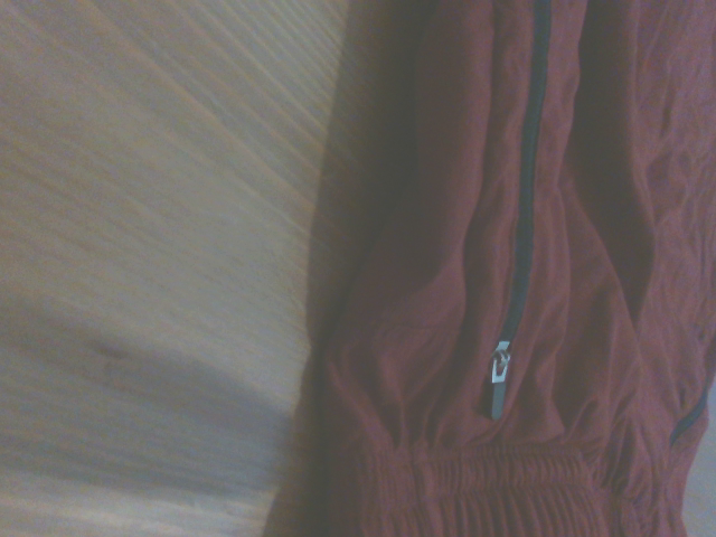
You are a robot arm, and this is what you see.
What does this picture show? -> It shows part of a garment with a gathered elastic band and a zip, lying on a wooden surface.
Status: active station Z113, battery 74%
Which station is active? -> Station Z113
Tell me if the gathered waistband @ (x=481, y=474) is beyond 0.5 m from the camera. Return a boolean. -> false
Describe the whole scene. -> A wrinkled garment with a long zip and a gathered elastic band takes up the right side of the view. To its left is a bare surface with wood grain, with soft shadows falling across it. The image is dim and slightly grainy.
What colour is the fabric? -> The fabric is a dark reddish maroon.
